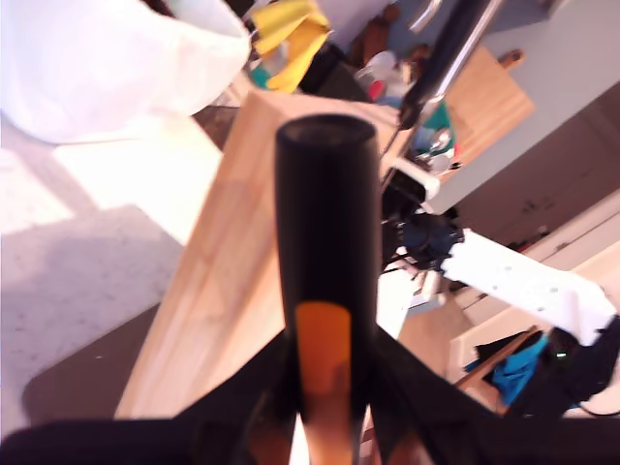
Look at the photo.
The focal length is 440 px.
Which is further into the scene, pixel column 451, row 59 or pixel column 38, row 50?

Pixel column 38, row 50.

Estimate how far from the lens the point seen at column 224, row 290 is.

17.1 centimeters, roughly.

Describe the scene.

A tilted, blurry view shows a cluttered workspace with a pale wooden surface and a speckled light countertop. A black cylindrical part with an orange patch fills the middle foreground, and a white robot arm with black joints is on the right. A white, bag-like shape and a yellow cloth-like item are at the upper left, with assorted items and a wooden board behind.

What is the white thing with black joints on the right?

A robot arm

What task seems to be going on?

Unclear; perhaps robot manipulation at a counter

